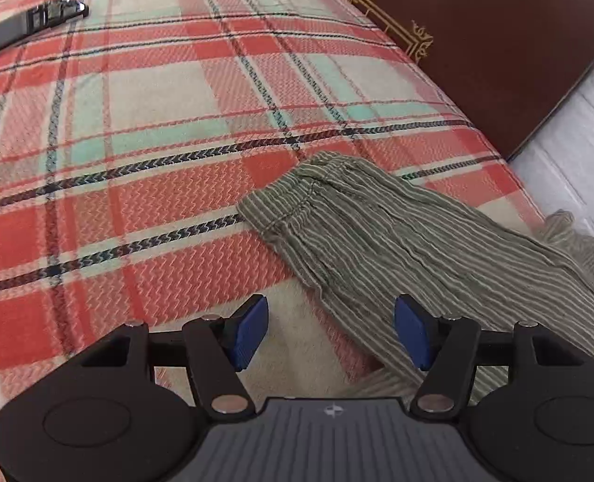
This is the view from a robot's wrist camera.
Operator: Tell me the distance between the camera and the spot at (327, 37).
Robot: 0.344 m.
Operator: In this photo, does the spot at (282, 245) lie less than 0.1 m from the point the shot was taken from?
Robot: No.
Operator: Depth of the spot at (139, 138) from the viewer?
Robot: 0.198 m.
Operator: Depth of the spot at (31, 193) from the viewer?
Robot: 0.156 m.
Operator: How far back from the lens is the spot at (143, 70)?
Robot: 0.234 m.
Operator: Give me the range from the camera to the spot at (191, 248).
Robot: 0.172 m.
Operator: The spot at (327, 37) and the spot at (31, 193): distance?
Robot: 0.331 m.
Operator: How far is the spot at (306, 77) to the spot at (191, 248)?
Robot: 0.193 m.
